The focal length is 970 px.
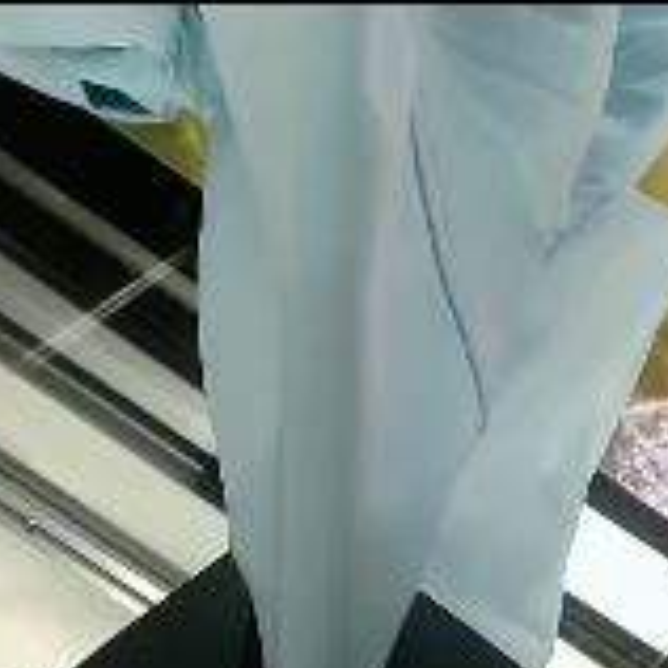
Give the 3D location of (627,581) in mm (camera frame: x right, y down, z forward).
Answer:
(142, 120, 481)

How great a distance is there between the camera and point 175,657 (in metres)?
0.109

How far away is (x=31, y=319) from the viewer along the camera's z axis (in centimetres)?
45.8

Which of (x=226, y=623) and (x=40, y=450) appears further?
(x=40, y=450)

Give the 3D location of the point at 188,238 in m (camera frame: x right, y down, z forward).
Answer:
(-0.067, -0.044, 0.448)

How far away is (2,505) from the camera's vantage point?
0.475 metres

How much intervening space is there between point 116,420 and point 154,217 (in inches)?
3.99

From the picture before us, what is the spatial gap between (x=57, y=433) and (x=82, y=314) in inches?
2.42

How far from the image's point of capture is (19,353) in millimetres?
461

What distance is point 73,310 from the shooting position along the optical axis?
1.502 feet

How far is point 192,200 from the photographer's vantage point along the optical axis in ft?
1.458

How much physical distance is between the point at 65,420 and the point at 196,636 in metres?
0.369

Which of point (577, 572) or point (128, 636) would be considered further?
point (577, 572)

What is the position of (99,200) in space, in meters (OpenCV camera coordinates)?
(-0.108, -0.062, 0.445)

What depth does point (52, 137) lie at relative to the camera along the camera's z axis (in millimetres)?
438

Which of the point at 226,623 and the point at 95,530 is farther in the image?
the point at 95,530

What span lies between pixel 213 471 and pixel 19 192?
6.41 inches

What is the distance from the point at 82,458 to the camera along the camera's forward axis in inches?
18.54

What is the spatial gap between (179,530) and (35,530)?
0.245 ft

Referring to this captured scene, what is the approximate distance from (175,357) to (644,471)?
226 millimetres

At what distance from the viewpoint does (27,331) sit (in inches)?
18.10
